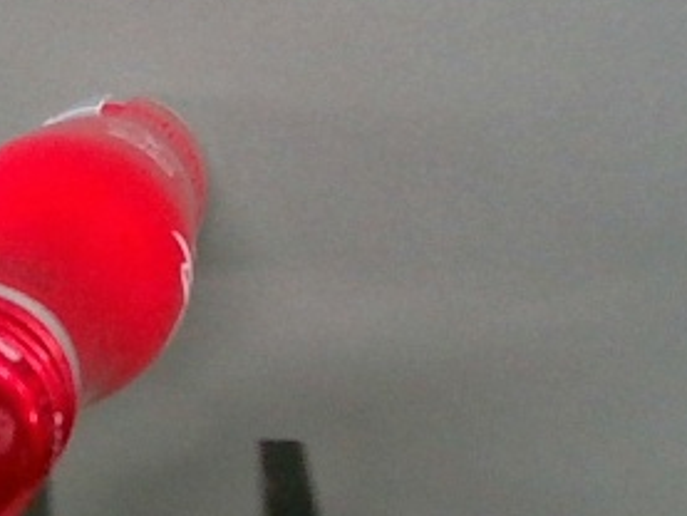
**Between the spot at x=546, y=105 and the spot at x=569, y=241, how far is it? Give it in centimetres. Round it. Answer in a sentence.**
The spot at x=546, y=105 lies at a distance from the spot at x=569, y=241 of about 4 cm.

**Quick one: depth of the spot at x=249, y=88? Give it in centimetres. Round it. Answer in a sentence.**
Seen from the camera, the spot at x=249, y=88 lies at a depth of 28 cm.

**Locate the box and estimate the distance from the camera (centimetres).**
The camera can't see the box from here.

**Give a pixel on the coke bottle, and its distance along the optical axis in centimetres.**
x=48, y=311, 13 cm

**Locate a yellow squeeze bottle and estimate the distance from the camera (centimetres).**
I can't find the yellow squeeze bottle in this picture.

